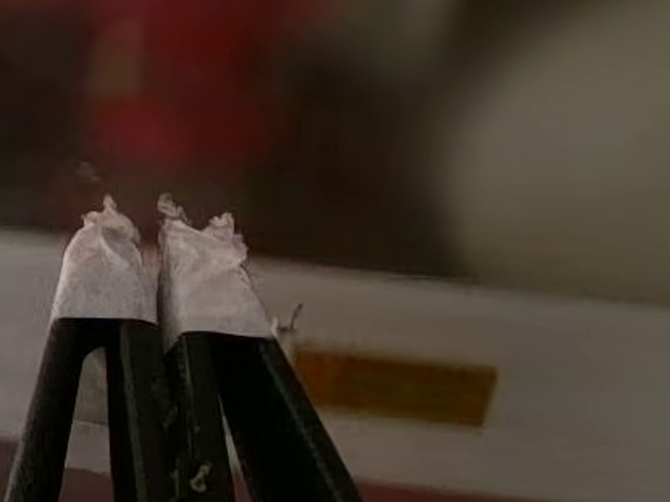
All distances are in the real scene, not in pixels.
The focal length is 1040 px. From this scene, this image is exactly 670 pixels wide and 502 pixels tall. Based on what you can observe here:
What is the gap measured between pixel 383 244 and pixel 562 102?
8.8cm

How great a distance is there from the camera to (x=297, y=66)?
1.402 ft

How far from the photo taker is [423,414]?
1.640 ft

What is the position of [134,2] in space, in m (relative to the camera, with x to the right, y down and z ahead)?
(-0.079, -0.098, 0.408)

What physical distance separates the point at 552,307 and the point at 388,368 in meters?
0.073

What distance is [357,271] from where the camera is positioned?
47.0 cm

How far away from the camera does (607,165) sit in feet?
1.507

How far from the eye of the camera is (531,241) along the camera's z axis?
47.0cm

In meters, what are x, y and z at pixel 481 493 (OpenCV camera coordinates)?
(0.065, 0.115, 0.524)

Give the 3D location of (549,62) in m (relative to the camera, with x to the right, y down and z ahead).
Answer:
(0.078, -0.072, 0.439)

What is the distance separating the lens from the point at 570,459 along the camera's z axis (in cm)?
51.7

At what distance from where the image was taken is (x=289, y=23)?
42.0 cm

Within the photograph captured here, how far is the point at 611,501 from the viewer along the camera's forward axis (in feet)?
1.744

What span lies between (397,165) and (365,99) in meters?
0.032

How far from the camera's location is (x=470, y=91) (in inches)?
17.32

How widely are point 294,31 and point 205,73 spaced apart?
0.038 metres
